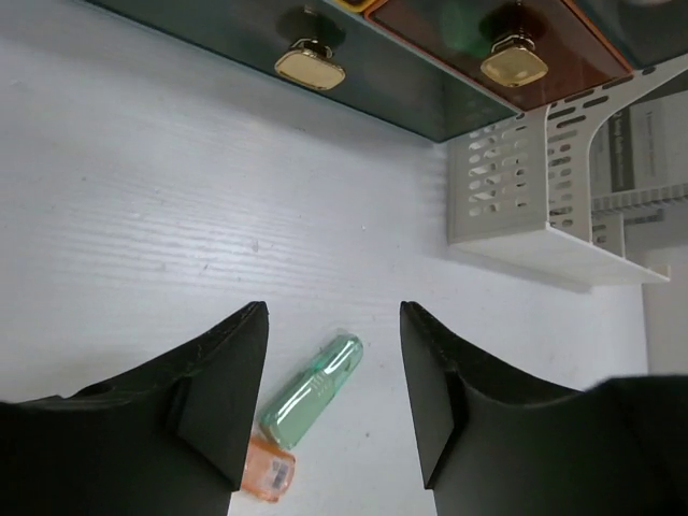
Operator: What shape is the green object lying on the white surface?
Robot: It is a long, narrow cylinder with a rounded end.
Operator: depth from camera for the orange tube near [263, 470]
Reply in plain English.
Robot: Close to 22.7 cm.
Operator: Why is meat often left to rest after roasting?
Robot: So it keeps its juices when cut.
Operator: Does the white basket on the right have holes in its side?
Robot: Yes, it does.
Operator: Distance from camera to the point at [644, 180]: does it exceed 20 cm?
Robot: Yes.
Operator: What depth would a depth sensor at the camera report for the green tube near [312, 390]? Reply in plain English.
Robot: About 25.7 cm.
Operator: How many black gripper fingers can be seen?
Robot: Two fingers.
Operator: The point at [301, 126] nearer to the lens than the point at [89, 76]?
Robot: No.
